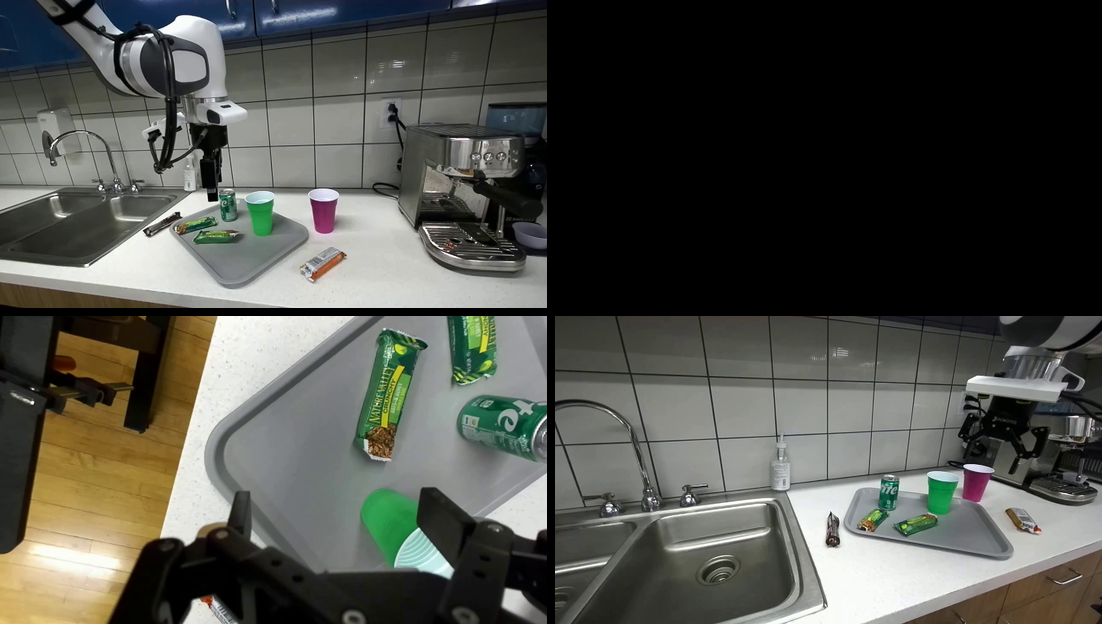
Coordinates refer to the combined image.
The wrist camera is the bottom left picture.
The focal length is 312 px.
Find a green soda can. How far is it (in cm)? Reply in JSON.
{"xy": [496, 425], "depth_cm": 32.0}
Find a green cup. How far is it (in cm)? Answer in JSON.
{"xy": [385, 518], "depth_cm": 33.8}
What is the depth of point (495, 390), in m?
0.376
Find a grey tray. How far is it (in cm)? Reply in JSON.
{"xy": [291, 445], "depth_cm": 36.2}
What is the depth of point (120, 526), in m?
1.269
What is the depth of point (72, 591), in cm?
132.2
